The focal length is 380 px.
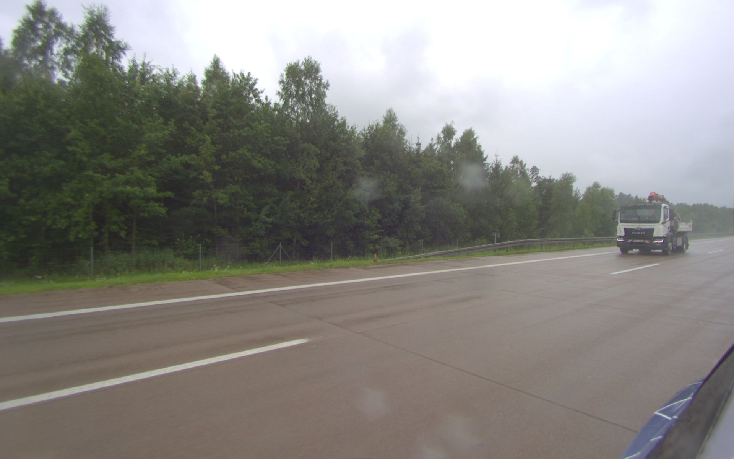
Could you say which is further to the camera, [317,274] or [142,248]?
[142,248]

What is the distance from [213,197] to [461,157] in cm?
2857

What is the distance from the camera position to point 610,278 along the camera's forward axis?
10968 millimetres

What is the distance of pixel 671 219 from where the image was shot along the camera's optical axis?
70.4 feet

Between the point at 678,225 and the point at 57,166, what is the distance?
34.7 m

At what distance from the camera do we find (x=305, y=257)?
105 ft

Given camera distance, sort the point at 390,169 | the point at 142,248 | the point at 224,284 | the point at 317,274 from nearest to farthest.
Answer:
the point at 224,284 → the point at 317,274 → the point at 142,248 → the point at 390,169

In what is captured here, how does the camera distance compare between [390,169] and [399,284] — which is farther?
[390,169]

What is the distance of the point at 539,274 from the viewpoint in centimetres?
1204

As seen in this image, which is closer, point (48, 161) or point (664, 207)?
point (48, 161)

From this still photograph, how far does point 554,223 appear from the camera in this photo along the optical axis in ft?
204

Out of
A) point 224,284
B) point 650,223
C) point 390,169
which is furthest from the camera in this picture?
point 390,169

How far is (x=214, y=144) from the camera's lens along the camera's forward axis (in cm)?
2667

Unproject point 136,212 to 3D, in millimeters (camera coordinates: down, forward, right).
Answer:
(-706, 22832, -13558)

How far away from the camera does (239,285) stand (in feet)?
30.5

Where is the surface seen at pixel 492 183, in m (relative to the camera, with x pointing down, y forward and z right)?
(-5.11, 48.11, 16.54)

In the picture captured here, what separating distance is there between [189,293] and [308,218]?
19.2 meters

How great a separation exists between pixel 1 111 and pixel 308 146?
686 inches

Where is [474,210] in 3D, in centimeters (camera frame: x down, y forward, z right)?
(-172, 4678, 1393)

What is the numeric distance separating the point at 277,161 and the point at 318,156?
3368mm

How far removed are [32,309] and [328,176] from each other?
23285 millimetres

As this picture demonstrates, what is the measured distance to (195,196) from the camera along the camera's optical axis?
23.7m

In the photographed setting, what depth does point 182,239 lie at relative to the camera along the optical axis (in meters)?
26.9
